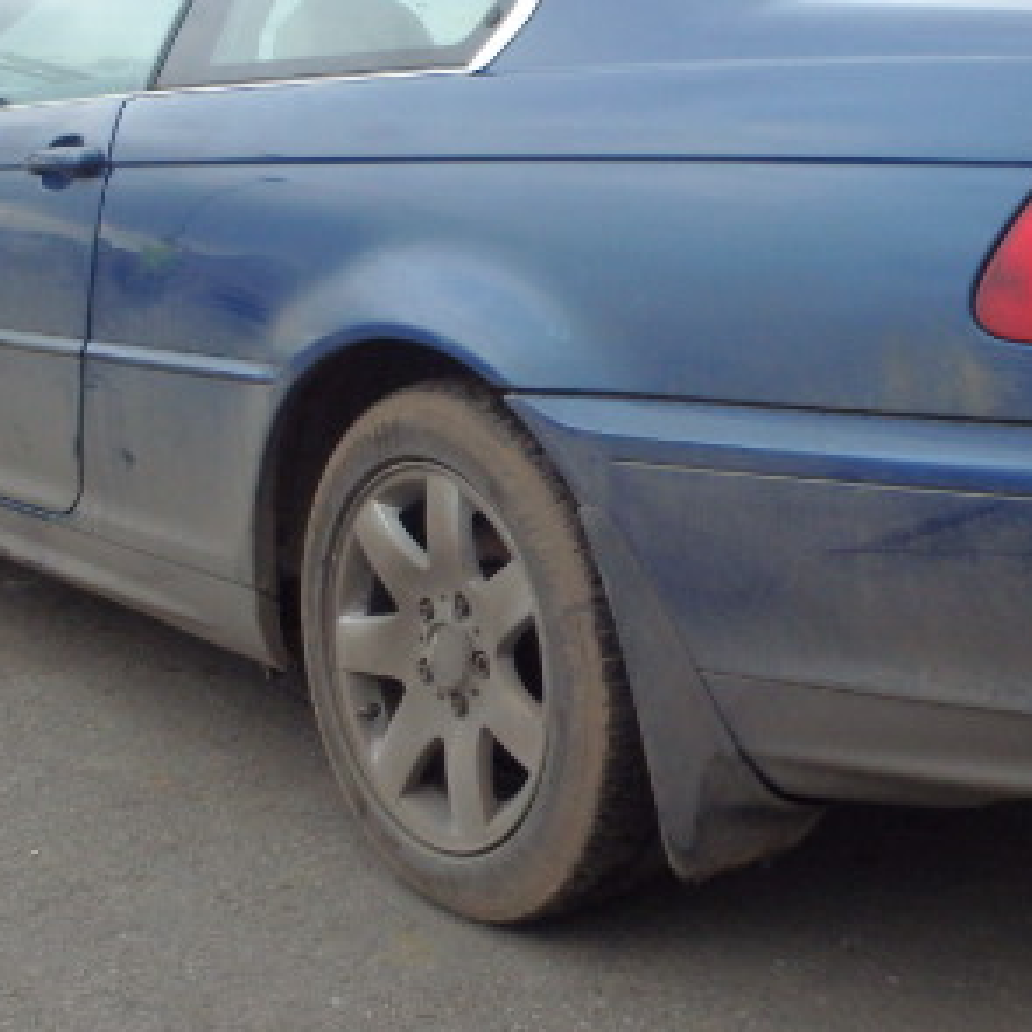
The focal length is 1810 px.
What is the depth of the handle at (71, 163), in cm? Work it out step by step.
Opposite edges: (26, 170), (105, 151)
Actual size ~ 11.3 cm
Size in pixels = sqrt((105 - 26)**2 + (170 - 151)**2) = 81 px
Distance from the camera = focal length * actual size / size in pixels = 1810 * 11.3 / 81 = 252.5 cm
